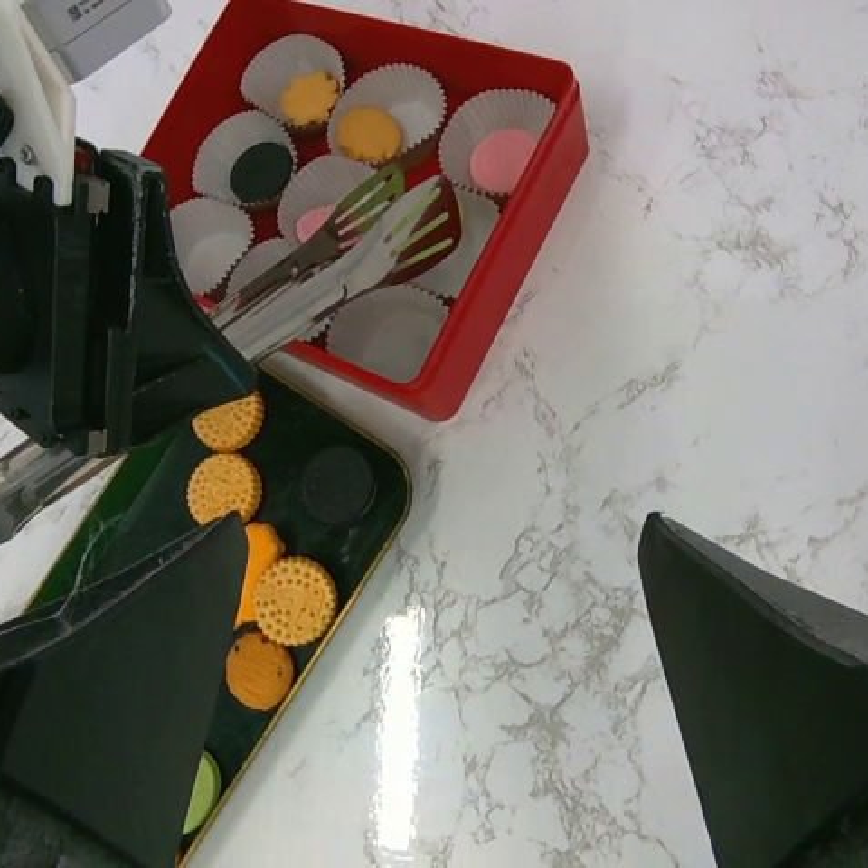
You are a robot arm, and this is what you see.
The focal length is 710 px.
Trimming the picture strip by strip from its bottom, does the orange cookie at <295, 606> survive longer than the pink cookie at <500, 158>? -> No.
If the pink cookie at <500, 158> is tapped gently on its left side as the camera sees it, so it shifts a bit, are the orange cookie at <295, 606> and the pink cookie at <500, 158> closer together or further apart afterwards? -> Further apart.
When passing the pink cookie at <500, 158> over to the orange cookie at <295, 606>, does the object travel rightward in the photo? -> No.
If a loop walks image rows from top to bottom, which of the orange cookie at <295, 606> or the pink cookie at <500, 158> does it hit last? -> The orange cookie.
